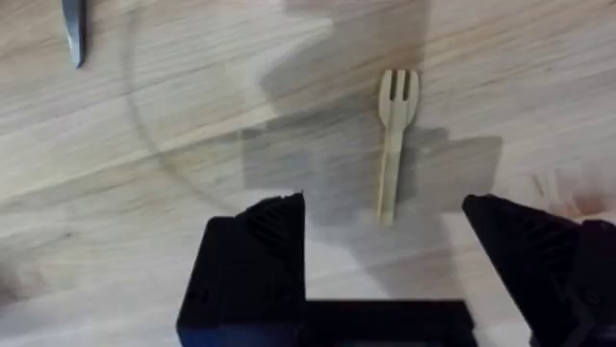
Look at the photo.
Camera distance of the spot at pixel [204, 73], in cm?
23.6 centimeters
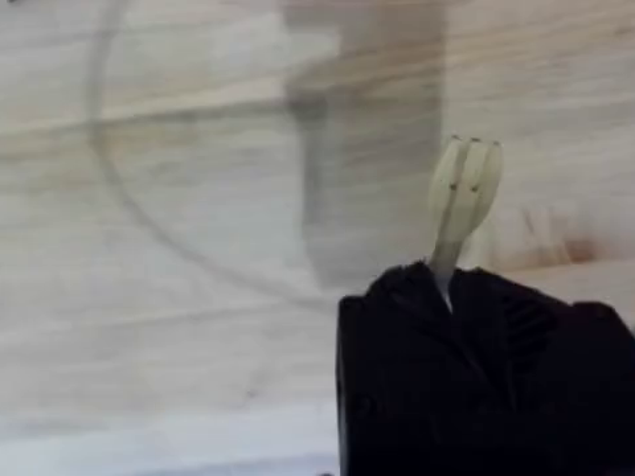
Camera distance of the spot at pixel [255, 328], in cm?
34.1 centimeters
